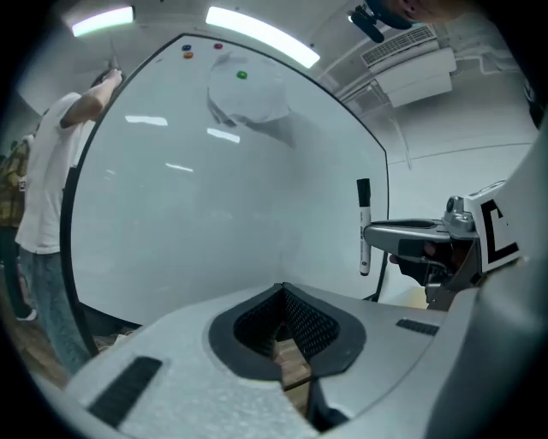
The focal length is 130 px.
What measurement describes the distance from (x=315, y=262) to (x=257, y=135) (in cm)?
38.8

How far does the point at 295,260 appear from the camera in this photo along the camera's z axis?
33.9cm

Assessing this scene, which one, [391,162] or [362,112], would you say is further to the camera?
[362,112]

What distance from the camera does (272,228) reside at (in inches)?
12.19

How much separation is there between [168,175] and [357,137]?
741mm

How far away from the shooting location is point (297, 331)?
0.079 m

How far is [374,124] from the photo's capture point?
151.9 centimetres

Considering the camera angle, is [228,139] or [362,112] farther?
[362,112]

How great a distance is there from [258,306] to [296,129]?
0.433 m

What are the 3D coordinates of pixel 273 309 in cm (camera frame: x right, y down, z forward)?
(-0.3, 7.0, 8.8)

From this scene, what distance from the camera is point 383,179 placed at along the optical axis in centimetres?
62.6

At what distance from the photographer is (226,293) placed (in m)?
0.259

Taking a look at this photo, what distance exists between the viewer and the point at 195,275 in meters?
0.232

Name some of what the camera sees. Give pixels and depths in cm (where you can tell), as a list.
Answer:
- marker [364, 225]: 15.5 cm
- person [43, 215]

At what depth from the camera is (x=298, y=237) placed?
343mm

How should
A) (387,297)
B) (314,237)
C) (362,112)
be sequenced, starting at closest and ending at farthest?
(314,237) → (387,297) → (362,112)

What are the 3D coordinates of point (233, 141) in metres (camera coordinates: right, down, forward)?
(-0.102, -0.182, 0.264)

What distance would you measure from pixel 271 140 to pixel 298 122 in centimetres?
13.3
